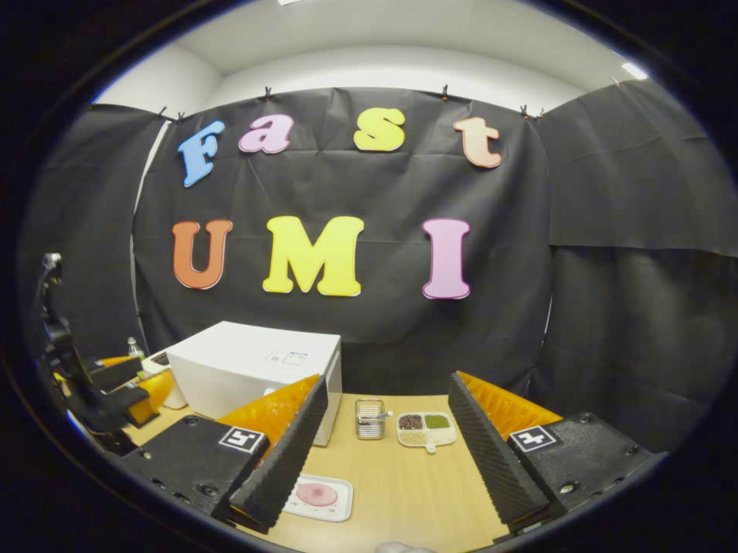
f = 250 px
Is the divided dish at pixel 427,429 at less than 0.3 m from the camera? No.
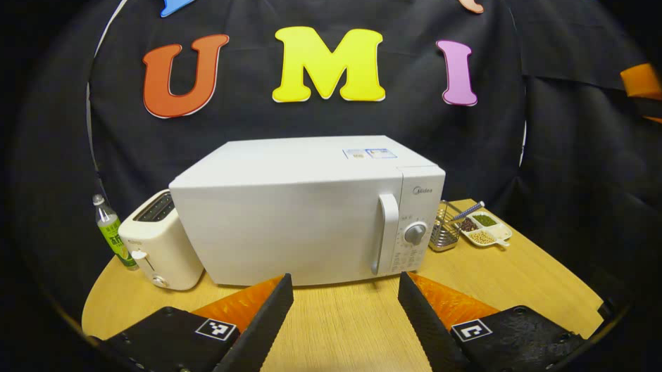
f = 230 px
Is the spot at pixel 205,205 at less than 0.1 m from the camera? No.
